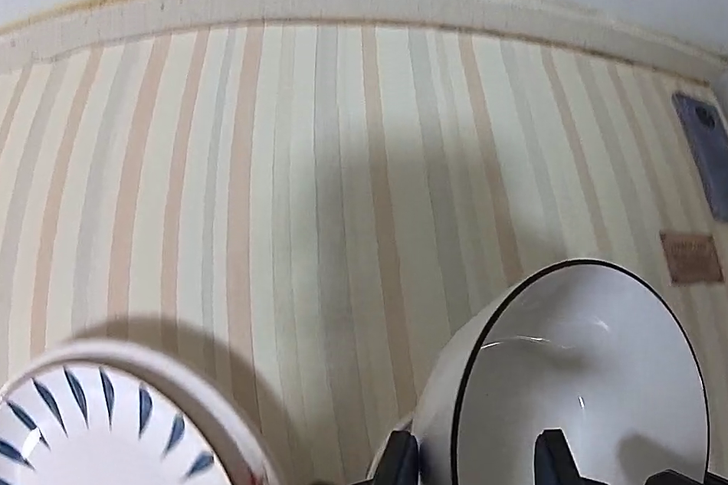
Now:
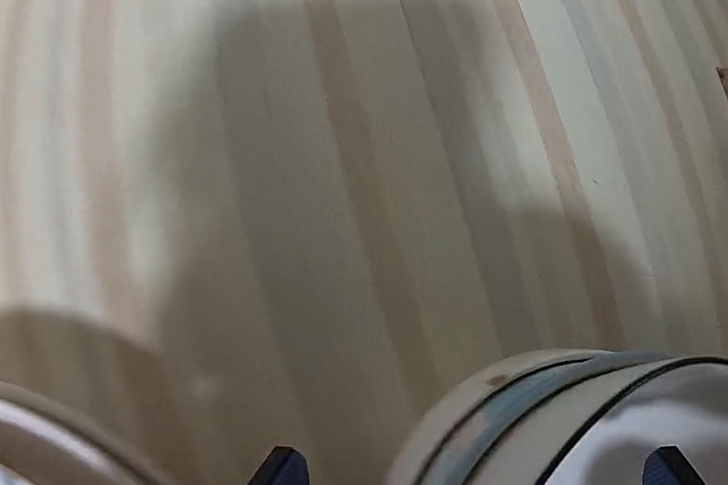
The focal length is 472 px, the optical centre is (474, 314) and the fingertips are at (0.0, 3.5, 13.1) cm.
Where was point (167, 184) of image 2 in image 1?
[279, 270]
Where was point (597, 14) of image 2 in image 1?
[559, 185]
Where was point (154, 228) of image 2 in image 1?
[268, 298]
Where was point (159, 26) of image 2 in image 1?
[281, 157]
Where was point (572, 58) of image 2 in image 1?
[535, 220]
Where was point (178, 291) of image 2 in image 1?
[278, 337]
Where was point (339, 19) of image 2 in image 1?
[387, 169]
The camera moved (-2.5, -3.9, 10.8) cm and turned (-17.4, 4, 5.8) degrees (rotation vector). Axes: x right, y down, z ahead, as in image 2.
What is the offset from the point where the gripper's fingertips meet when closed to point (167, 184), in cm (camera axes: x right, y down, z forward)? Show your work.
Same point in image 1: (279, 270)
Lens distortion: too large to triangulate
Estimated depth ≈ 13.1 cm
Right of the camera ≈ -10.4 cm
Down from the camera ≈ -4.4 cm
From the fingertips = (right, down, depth) - fingertips = (-10.4, -4.4, 13.1) - (0.0, 3.5, 13.1) = (-10.4, -7.9, 0.0) cm
Would closing now pinch that exact spot? no
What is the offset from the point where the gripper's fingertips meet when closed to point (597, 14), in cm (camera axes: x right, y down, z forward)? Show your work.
Same point in image 1: (559, 185)
Lens distortion: too large to triangulate
Estimated depth ≈ 19.9 cm
Right of the camera ≈ 6.3 cm
Down from the camera ≈ -15.2 cm
From the fingertips = (right, down, depth) - fingertips = (6.3, -15.2, 19.9) - (0.0, 3.5, 13.1) = (6.3, -18.7, 6.8) cm
Would closing now pinch that exact spot? no
